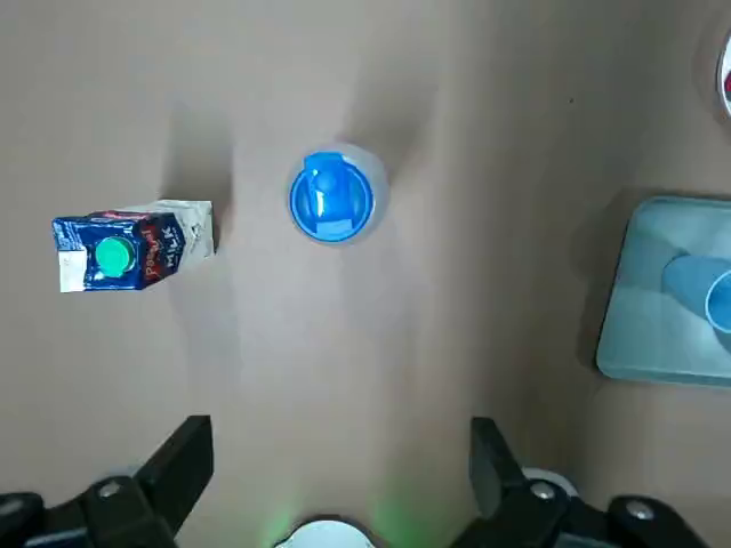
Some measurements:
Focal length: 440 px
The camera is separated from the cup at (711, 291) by 47.9cm.
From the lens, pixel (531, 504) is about 9.2cm away.
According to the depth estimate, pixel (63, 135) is 56.3cm from the camera.
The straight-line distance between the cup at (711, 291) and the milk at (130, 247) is 60.0cm.
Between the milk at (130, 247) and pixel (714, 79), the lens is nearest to the milk at (130, 247).
